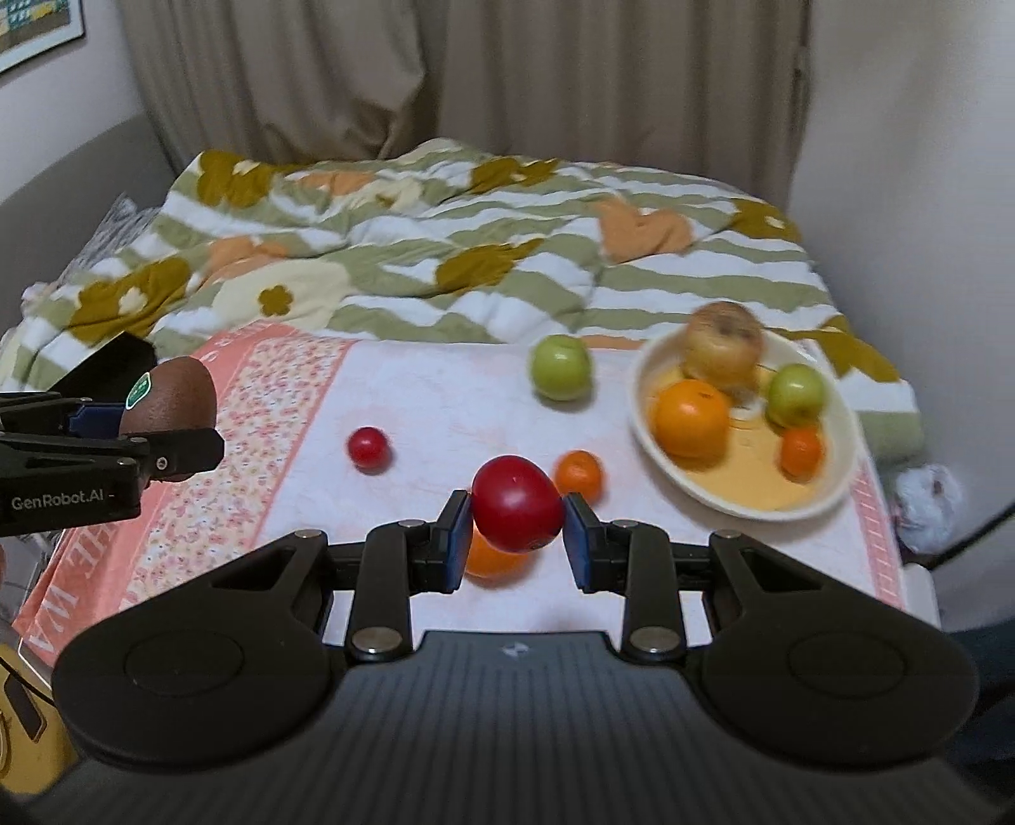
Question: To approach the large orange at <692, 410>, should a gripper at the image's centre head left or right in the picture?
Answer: right

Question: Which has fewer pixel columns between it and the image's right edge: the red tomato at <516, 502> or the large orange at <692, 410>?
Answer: the large orange

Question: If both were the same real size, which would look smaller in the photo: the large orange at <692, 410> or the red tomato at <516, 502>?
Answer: the large orange

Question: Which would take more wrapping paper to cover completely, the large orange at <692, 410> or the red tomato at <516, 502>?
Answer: the large orange

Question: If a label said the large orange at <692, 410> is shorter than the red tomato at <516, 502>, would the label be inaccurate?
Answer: yes

